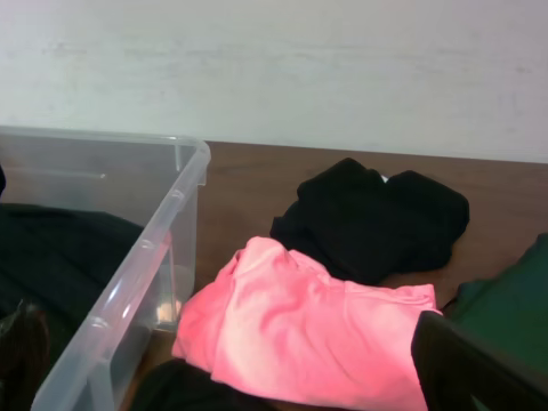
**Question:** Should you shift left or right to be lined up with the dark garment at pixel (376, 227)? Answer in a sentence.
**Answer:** Relative to the end effector, the dark garment at pixel (376, 227) falls on the right.

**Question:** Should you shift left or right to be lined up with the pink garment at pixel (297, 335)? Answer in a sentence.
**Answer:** Relative to the end effector, the pink garment at pixel (297, 335) falls on the right.

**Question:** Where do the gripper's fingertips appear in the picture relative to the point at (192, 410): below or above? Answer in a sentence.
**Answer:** The gripper's fingertips appear above the point at (192, 410) in the picture.

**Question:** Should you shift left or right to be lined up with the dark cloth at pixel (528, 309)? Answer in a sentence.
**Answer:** Relative to the end effector, the dark cloth at pixel (528, 309) falls on the right.

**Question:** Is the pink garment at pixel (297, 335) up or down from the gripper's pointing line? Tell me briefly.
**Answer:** It's down in the gripper's frame.

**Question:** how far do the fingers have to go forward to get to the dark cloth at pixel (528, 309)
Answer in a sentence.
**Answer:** The fingertips would draw even with the dark cloth at pixel (528, 309) after a forward move of 118 mm.

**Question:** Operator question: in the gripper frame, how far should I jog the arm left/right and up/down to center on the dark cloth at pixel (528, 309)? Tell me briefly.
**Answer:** You'd move 193 mm right and 90 mm down.

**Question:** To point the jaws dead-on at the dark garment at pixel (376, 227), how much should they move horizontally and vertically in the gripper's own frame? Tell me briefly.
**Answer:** Move 135 mm right and 92 mm down.

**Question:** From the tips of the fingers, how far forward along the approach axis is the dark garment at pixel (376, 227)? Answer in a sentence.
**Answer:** Projected onto the approach axis, the distance from the fingertips to the dark garment at pixel (376, 227) comes to 234 mm.

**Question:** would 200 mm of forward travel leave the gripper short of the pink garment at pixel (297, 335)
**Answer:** no

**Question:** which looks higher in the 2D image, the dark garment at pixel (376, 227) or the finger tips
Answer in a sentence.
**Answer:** The dark garment at pixel (376, 227) is higher in the 2D image.

